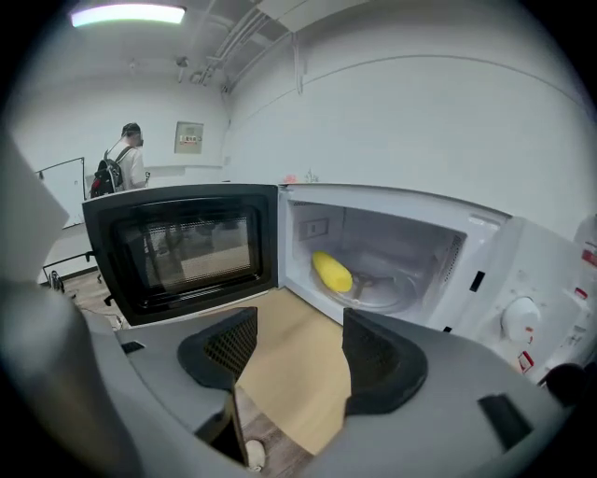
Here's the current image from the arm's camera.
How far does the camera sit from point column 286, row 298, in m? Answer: The camera is 0.318 m from point column 286, row 298.
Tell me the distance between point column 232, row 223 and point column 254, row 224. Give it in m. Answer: It comes to 0.041 m.
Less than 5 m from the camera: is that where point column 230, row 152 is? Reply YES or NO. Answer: YES.
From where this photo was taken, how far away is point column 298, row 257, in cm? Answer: 35.9 cm from the camera.
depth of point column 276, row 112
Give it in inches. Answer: 49.0 in from the camera.
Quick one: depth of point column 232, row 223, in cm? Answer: Somewhere near 24.6 cm.
